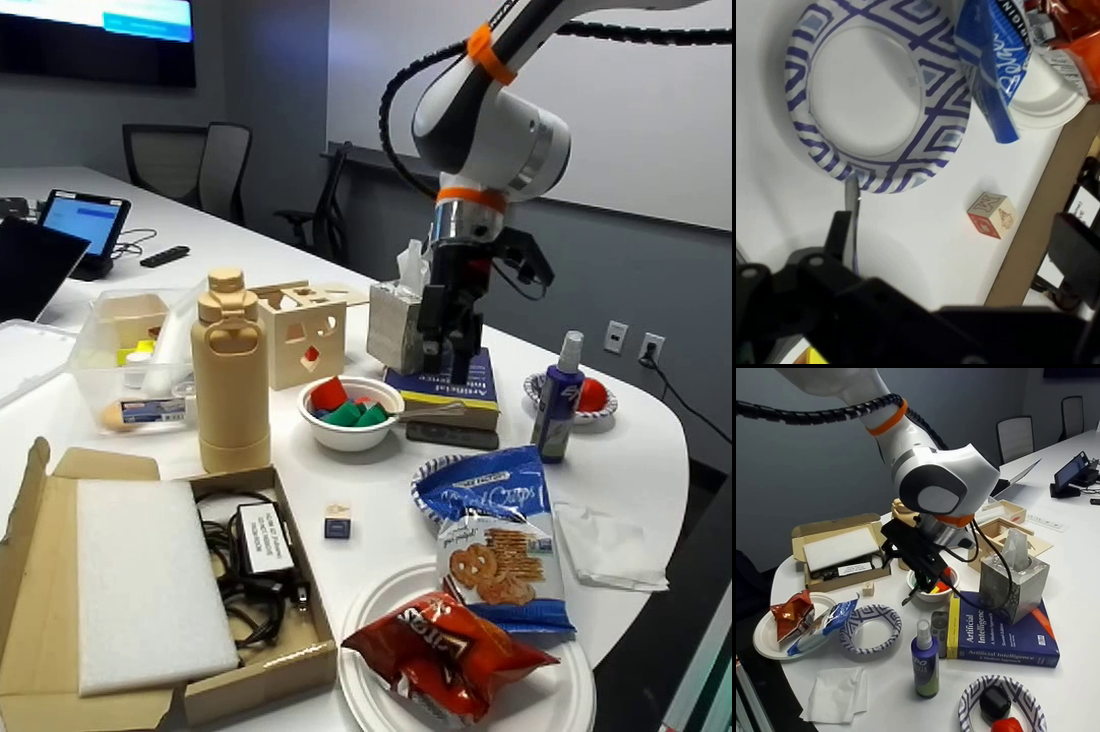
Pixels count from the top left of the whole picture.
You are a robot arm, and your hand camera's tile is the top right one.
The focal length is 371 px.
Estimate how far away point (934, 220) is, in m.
0.336
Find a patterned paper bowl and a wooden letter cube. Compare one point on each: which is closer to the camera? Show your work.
Patterned paper bowl: at (879, 174), depth ≈ 26.8 cm
Wooden letter cube: at (992, 214), depth ≈ 33.2 cm
Compare the depths: 26.8 < 33.2
Closer: patterned paper bowl
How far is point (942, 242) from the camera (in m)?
0.344
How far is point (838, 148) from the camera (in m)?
0.274
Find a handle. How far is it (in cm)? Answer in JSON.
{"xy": [853, 194], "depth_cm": 18.1}
